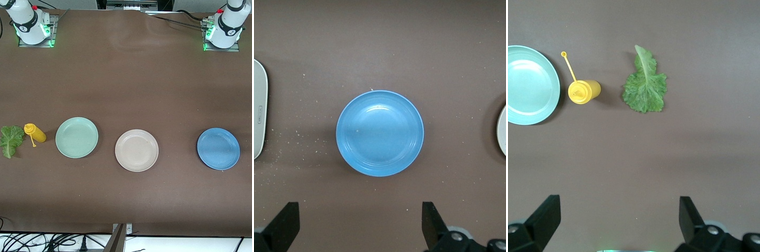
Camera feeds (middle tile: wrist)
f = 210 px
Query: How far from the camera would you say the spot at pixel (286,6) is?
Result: about 43.7 cm
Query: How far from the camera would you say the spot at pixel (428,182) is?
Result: about 52.0 cm
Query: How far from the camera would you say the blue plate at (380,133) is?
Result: about 48.6 cm
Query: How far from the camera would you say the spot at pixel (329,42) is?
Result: about 45.5 cm
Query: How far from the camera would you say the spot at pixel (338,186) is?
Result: about 50.1 cm
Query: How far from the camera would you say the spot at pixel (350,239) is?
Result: about 52.3 cm
